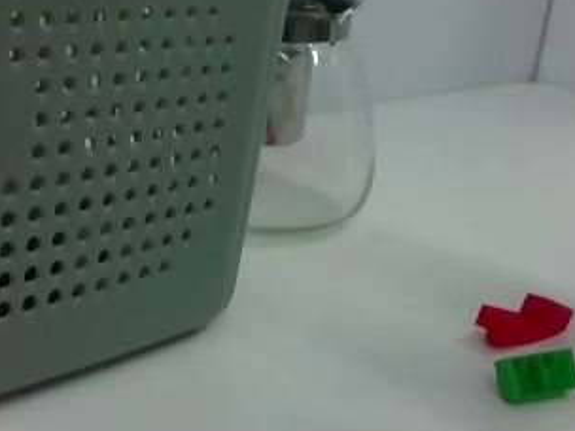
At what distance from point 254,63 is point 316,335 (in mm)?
121

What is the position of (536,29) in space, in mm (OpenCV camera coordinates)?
(214, -161, 1024)

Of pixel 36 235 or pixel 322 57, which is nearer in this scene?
pixel 36 235

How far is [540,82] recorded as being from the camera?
1.051m

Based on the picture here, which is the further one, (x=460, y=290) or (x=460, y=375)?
(x=460, y=290)

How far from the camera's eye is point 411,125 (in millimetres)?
842

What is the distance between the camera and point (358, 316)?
49.8 cm

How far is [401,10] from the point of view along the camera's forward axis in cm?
88.2

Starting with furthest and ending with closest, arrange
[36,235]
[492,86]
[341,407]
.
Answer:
[492,86] → [341,407] → [36,235]

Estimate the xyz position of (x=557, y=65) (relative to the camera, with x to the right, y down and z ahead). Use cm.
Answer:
(23.4, -13.2, 103.7)

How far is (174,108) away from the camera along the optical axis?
1.283 ft

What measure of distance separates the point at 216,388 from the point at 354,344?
75 millimetres

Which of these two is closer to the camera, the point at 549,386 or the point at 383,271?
the point at 549,386

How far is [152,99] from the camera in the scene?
1.249 ft

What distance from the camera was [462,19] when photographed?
0.943 metres

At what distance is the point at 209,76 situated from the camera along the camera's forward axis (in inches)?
15.70

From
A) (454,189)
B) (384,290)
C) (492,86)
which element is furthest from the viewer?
(492,86)

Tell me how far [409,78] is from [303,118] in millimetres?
370

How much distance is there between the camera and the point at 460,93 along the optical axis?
97.0 cm

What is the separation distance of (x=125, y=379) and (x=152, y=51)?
0.393 feet

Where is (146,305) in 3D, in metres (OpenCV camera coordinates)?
(-0.051, 0.033, 0.414)

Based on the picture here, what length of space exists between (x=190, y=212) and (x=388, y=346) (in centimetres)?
10.9

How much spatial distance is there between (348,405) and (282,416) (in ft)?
0.092
